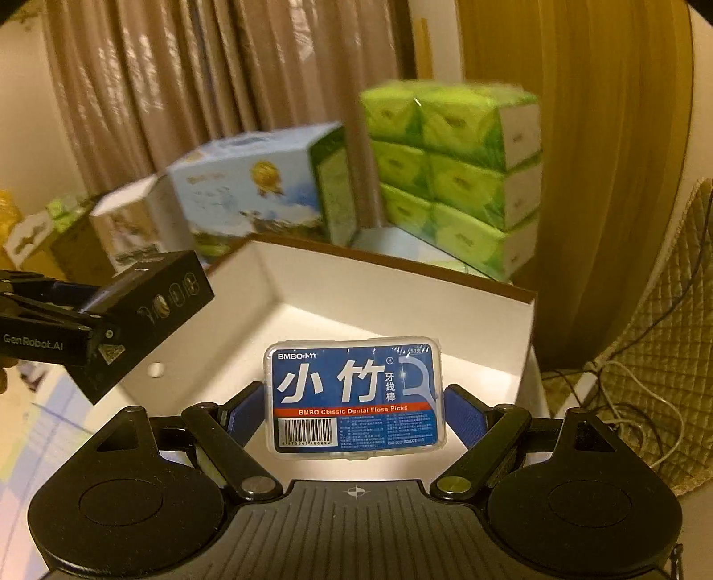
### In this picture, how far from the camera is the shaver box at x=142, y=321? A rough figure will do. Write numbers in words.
Nineteen centimetres

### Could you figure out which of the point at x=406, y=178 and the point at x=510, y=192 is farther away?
The point at x=406, y=178

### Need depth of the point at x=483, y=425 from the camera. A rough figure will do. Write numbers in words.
Ten centimetres

